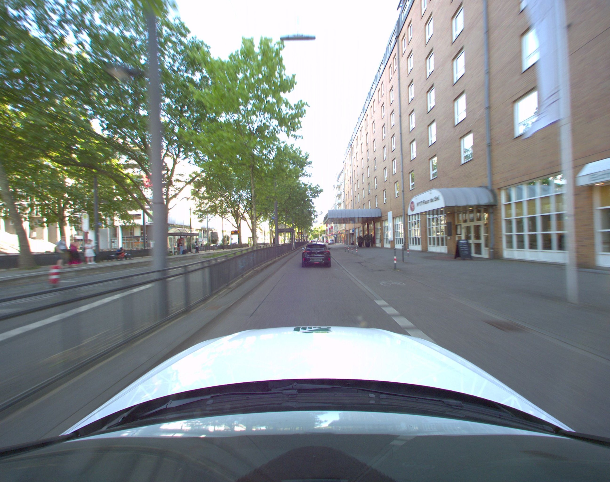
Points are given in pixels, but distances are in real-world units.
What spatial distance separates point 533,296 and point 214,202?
5463 cm

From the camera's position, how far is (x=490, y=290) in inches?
241

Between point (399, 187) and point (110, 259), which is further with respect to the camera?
point (399, 187)

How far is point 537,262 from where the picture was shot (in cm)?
1012

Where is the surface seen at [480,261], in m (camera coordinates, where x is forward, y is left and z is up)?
(11.54, -8.64, -1.11)

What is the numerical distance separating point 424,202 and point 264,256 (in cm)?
1037

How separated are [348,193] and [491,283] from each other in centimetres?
5259

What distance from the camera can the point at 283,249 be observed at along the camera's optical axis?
19.1 meters

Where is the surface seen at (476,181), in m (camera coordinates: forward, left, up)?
(13.58, -9.97, 3.42)

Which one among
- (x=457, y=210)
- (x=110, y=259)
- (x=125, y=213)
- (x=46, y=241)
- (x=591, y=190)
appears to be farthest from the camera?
(x=46, y=241)

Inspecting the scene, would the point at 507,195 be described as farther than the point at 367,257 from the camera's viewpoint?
No

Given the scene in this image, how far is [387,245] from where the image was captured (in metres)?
30.4

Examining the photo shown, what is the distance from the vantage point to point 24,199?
26947 millimetres

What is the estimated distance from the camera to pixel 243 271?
318 inches

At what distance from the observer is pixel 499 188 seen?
39.7ft

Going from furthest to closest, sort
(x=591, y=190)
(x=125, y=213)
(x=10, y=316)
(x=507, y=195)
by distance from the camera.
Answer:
(x=125, y=213) → (x=507, y=195) → (x=591, y=190) → (x=10, y=316)

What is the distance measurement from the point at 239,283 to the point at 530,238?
49.7 feet

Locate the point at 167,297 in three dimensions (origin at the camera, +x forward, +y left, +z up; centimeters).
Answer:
(385, 239, -96)

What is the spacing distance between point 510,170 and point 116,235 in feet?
258

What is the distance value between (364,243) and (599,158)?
1402 inches

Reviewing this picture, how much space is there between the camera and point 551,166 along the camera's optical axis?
9.44 meters

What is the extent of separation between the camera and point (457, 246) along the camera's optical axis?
43.5 ft
